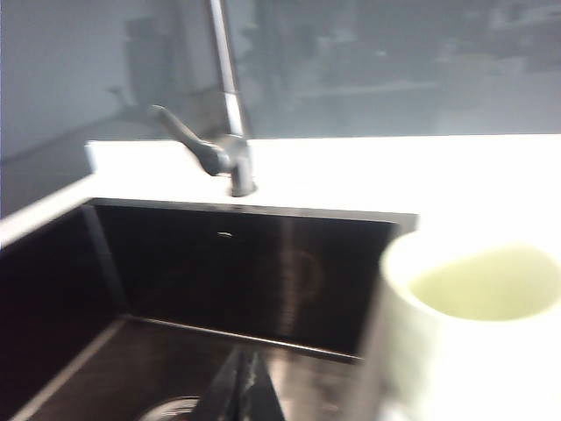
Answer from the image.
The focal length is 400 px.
Give the depth of the dark sink at x=264, y=273 relative to the camera.
Answer: 51.2 cm
how far the dark sink at x=264, y=273 from the mug at x=478, y=325
Answer: 36.1 cm
Does the mug at x=478, y=325 lie beyond 30 cm of the camera?
Answer: Nope
What is the Euclidean distance between the spot at x=473, y=325 and the spot at x=42, y=408?
Answer: 55.9 cm
Please determine how far apart the spot at x=407, y=189 and the spot at x=408, y=334 are.
Answer: 34.0 cm
What's the additional depth of the spot at x=488, y=292 compared with the spot at x=456, y=380?
Answer: 4.9 cm
camera distance: the spot at x=408, y=334 less than the spot at x=42, y=408?
Answer: Yep
How far does the spot at x=269, y=105 lie from the point of view of this shot?
Answer: 58.4 cm
